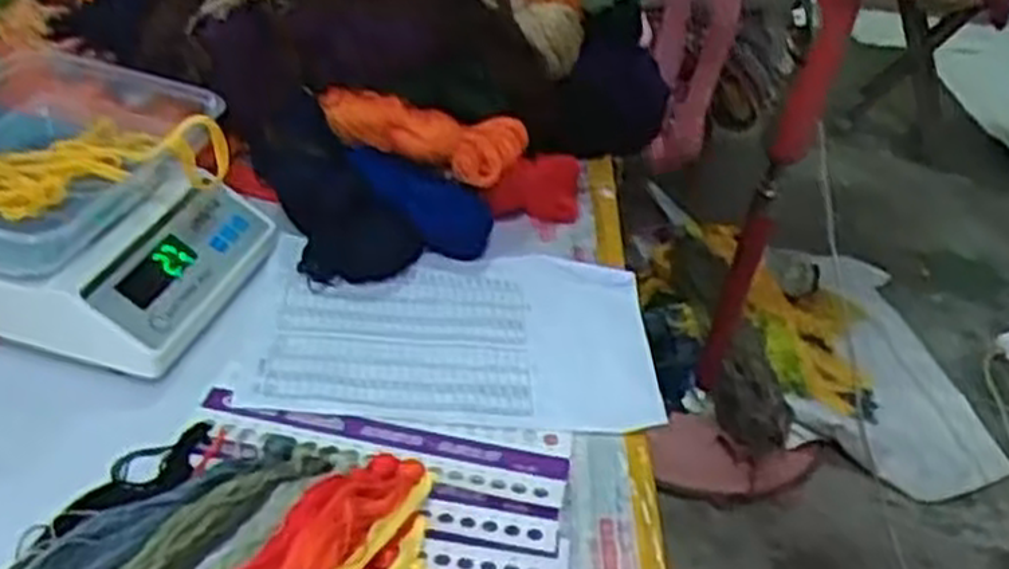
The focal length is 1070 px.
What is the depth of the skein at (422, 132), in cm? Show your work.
Endpoints: (319, 105), (527, 144)
Real size: about 18.3 cm
Size in pixels = sqrt((527 - 319)^2 + (144 - 105)^2) = 212 px
Distance from the camera = focal length * real size / size in pixels = 1070 * 18.3 / 212 = 92.4 cm
